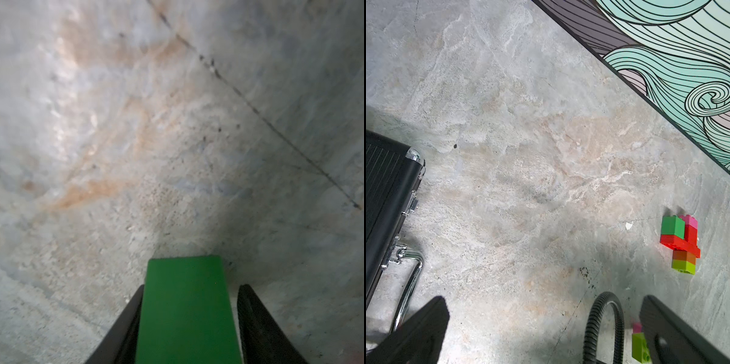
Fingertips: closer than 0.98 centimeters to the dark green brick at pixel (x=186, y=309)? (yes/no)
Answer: No
